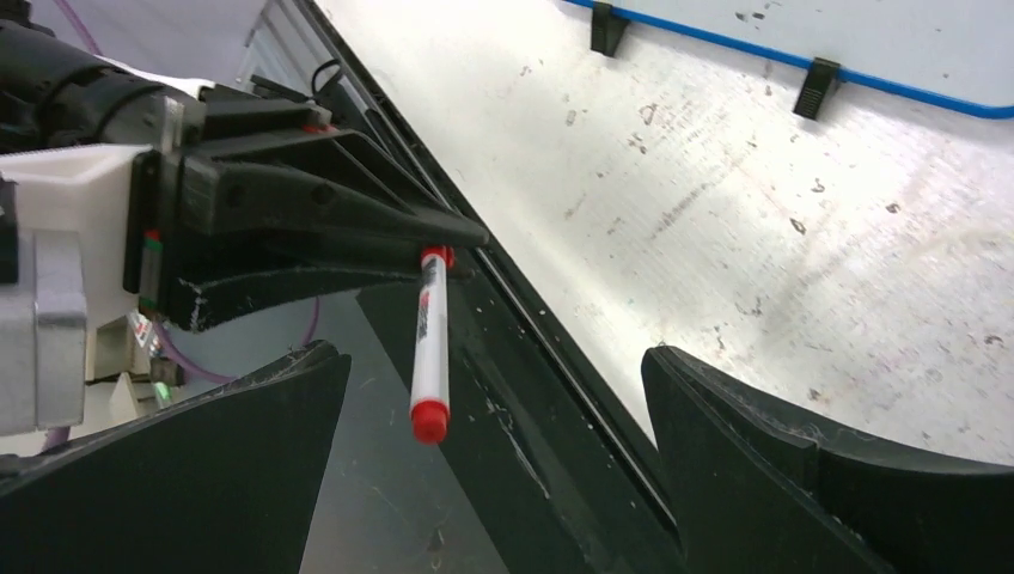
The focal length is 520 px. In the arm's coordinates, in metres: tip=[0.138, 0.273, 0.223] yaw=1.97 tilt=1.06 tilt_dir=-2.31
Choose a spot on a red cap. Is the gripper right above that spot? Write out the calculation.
Red cap: pixel (431, 415)
Where the gripper would land: (706, 329)
Error right in the picture: about -0.005 m
Error up in the picture: about -0.016 m
Picture right, in the arm's axes = (cos(yaw), sin(yaw)) = (cos(1.97), sin(1.97)) = (-0.389, 0.921)
Picture up, in the arm's axes = (-sin(yaw), cos(yaw)) = (-0.921, -0.389)
Move = error right * picture right + error up * picture up = -0.005 * (-0.389, 0.921) + (-0.016) * (-0.921, -0.389) = (0.017, 0.002) m
Target = tip + move = (0.138, 0.273) + (0.017, 0.002) = (0.155, 0.275) m
Length of the move = sqrt(0.017^2 + 0.002^2) = 0.017 m
Lined up (within 0.02 m)? 0.017 < 0.02, so yes
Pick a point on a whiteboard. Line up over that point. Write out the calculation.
Whiteboard: pixel (920, 48)
Where the gripper would land: (706, 329)
Error right in the picture: about 0.109 m
Error up in the picture: about 0.131 m
Picture right, in the arm's axes = (cos(yaw), sin(yaw)) = (cos(1.97), sin(1.97)) = (-0.389, 0.921)
Picture up, in the arm's axes = (-sin(yaw), cos(yaw)) = (-0.921, -0.389)
Move = error right * picture right + error up * picture up = 0.109 * (-0.389, 0.921) + 0.131 * (-0.921, -0.389) = (-0.163, 0.049) m
Target = tip + move = (0.138, 0.273) + (-0.163, 0.049) = (-0.025, 0.322) m
Length of the move = sqrt((-0.163)^2 + 0.049^2) = 0.170 m
Lined up before moving (within 0.02 m)? 0.170 >= 0.02, so no
